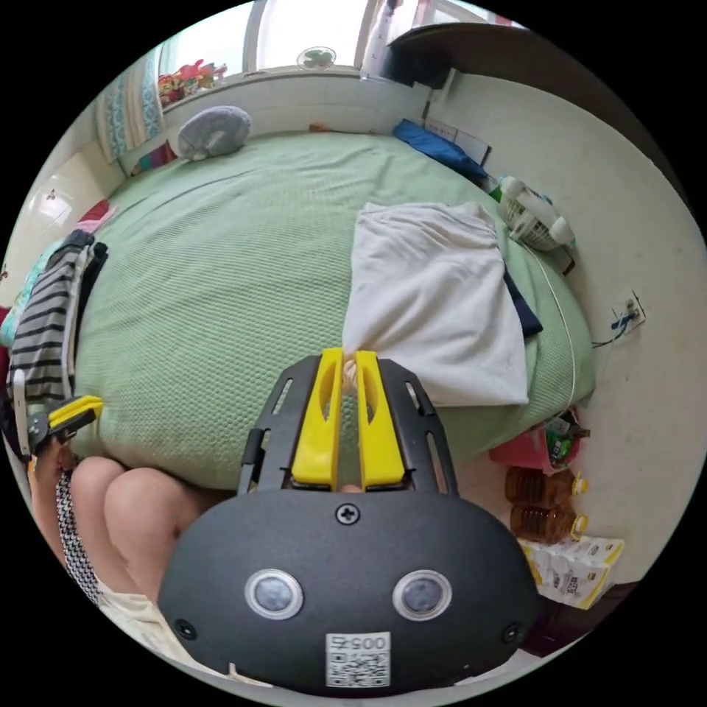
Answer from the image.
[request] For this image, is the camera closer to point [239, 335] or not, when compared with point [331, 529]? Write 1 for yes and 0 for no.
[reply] 0
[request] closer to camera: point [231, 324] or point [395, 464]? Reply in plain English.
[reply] It's point [395, 464].
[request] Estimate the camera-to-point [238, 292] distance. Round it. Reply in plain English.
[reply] Roughly 9 inches from the viewpoint.
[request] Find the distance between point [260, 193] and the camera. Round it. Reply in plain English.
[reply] It's about 13 inches away.
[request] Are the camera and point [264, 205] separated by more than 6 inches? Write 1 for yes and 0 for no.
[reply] 1
